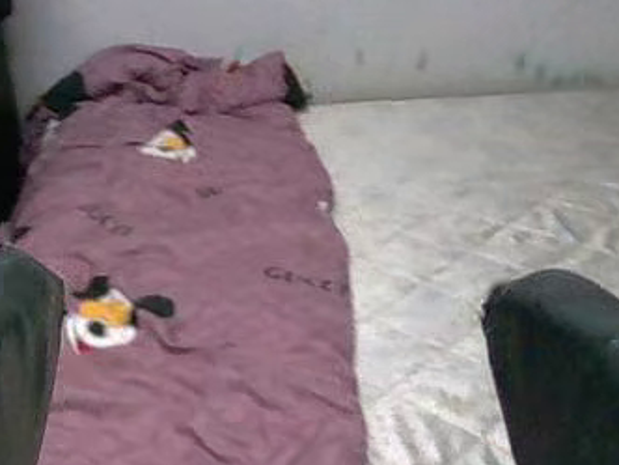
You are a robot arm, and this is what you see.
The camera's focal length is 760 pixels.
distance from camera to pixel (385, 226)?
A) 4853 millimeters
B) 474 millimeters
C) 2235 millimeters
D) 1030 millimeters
D
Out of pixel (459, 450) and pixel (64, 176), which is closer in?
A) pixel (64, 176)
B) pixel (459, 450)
B
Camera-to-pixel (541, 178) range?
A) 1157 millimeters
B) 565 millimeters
A
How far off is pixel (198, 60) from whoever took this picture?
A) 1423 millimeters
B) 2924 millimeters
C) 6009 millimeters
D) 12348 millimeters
A
